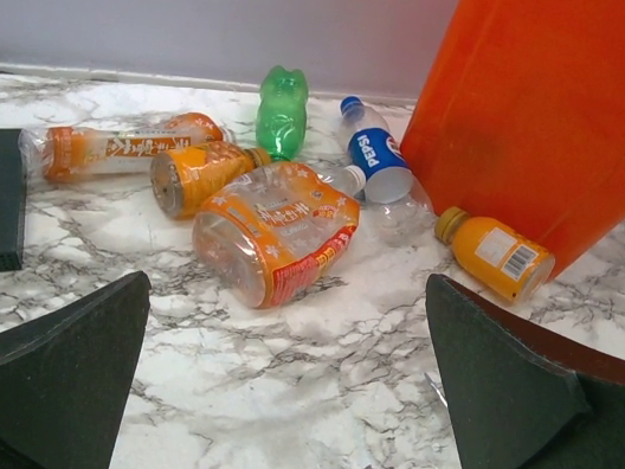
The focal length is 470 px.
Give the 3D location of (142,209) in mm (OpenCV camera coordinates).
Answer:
(-168, -25, 456)

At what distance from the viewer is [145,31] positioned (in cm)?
58.3

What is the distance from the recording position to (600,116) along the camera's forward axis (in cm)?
39.0

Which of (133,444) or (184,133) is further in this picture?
(184,133)

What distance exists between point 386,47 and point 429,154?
245mm

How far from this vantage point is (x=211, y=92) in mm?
620

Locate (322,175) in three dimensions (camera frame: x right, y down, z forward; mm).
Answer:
(12, -70, 557)

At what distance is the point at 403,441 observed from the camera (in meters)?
0.367

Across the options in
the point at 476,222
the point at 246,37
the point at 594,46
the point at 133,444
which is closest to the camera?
the point at 133,444

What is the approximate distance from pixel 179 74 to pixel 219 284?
35.9 centimetres

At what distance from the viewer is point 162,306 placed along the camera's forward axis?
39.2 centimetres

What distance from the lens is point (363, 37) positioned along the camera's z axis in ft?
2.183

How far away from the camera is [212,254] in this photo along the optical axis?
404 mm

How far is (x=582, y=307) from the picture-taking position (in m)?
0.522

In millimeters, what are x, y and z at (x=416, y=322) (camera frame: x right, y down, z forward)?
(99, 85, 449)

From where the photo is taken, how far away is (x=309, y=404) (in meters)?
0.367

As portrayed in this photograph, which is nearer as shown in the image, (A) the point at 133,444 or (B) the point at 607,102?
(A) the point at 133,444

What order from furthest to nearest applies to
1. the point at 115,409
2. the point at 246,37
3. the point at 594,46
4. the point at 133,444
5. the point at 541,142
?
the point at 246,37
the point at 541,142
the point at 594,46
the point at 133,444
the point at 115,409

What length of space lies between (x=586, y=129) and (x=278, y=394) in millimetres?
345

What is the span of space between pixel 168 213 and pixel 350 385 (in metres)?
0.232

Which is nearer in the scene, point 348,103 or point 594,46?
point 594,46

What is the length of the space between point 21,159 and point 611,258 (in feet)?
2.249

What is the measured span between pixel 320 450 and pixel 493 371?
0.282 meters
